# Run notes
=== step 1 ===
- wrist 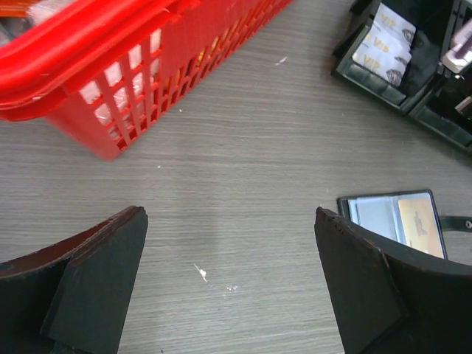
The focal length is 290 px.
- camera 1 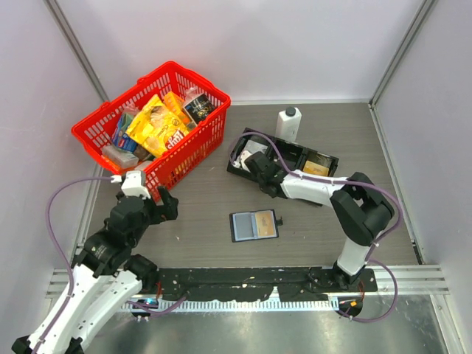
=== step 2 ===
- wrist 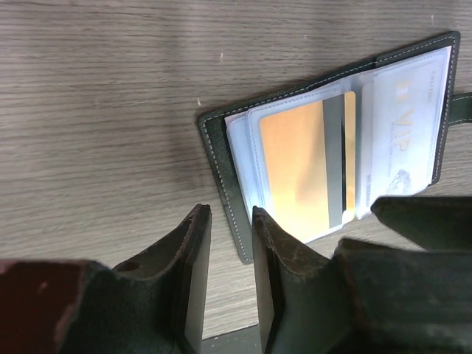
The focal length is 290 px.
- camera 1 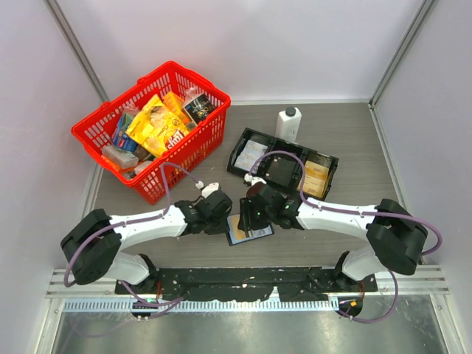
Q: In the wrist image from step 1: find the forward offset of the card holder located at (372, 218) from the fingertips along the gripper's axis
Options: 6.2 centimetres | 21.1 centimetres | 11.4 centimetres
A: 11.4 centimetres
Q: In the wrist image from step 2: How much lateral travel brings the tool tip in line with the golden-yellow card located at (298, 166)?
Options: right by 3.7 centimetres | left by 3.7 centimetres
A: right by 3.7 centimetres
